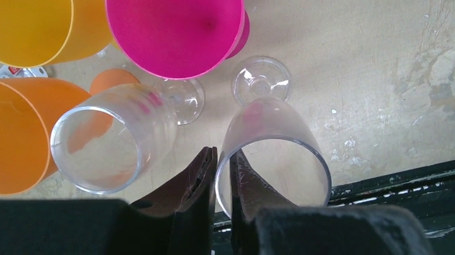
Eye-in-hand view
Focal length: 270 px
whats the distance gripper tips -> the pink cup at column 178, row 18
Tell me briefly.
Straight-line range from the fingertips to the pink cup at column 178, row 18: 14.0 cm.
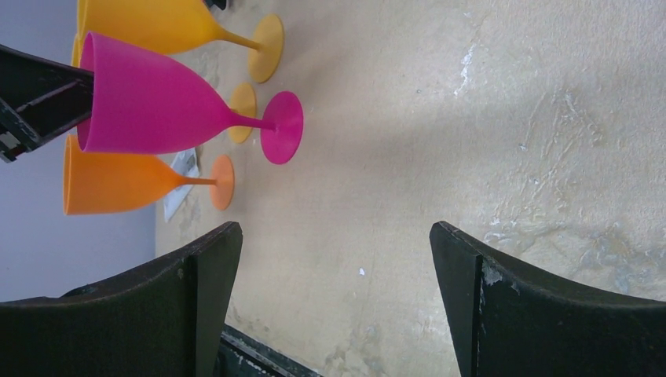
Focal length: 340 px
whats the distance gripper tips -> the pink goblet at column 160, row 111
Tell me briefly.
Straight-line range from the fingertips to the pink goblet at column 160, row 111: 17.1 cm.
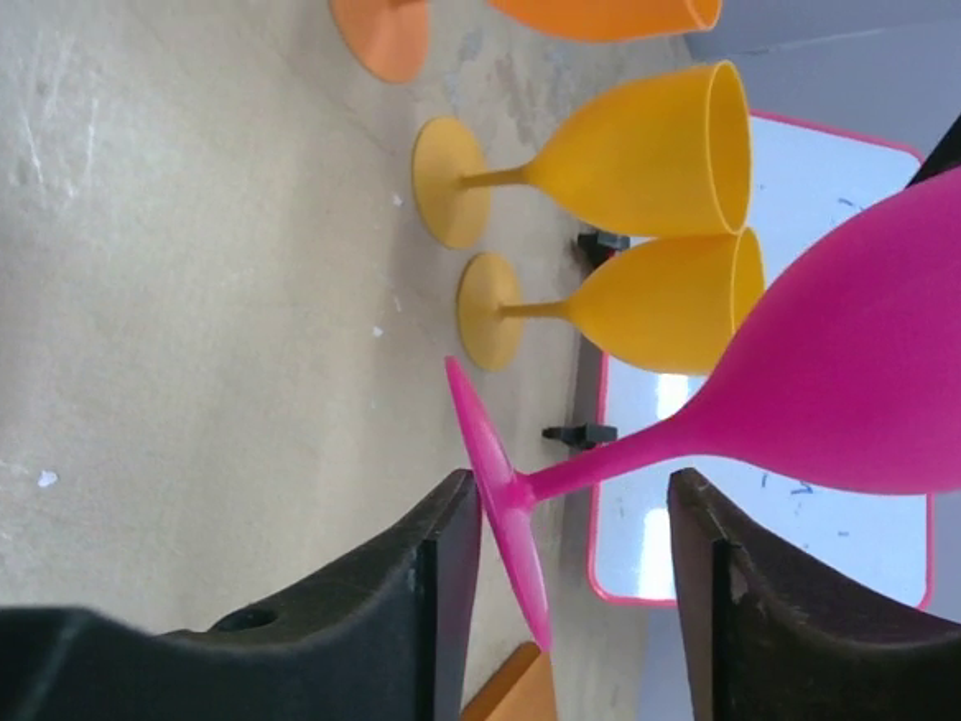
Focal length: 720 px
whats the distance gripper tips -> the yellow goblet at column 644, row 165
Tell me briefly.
Straight-line range from the fingertips to the yellow goblet at column 644, row 165: 21.9 cm.
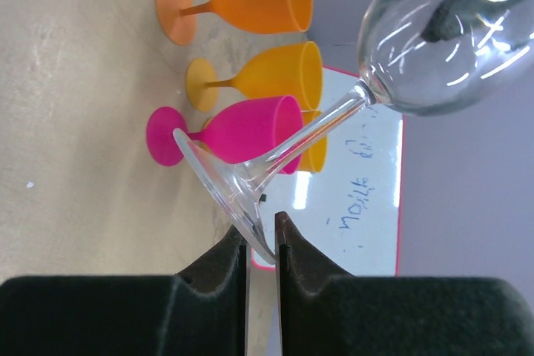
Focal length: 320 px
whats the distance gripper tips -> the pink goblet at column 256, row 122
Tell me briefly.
Straight-line range from the fingertips to the pink goblet at column 256, row 122: 17.4 cm.
